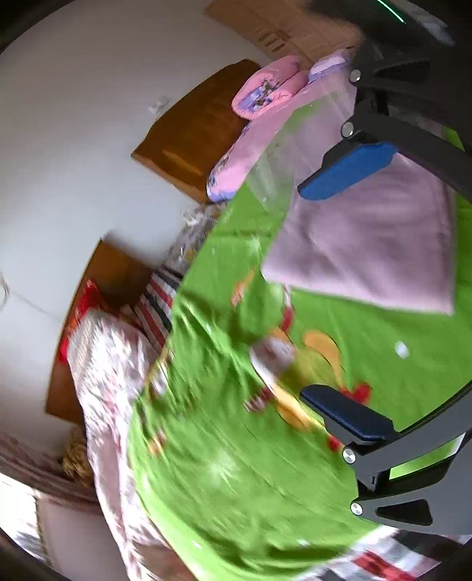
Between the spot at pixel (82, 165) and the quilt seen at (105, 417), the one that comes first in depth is the quilt seen at (105, 417).
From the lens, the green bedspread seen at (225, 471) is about 0.186 m away.
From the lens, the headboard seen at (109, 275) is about 1.328 m away.
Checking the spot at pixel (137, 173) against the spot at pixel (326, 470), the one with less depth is the spot at pixel (326, 470).
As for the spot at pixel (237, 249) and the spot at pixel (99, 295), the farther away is the spot at pixel (99, 295).
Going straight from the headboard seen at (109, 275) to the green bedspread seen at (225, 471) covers 1.458 m.
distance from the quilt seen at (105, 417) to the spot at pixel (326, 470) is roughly 1.200 m
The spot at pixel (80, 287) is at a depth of 1.224 m.
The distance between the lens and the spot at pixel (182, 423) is 0.258 m.
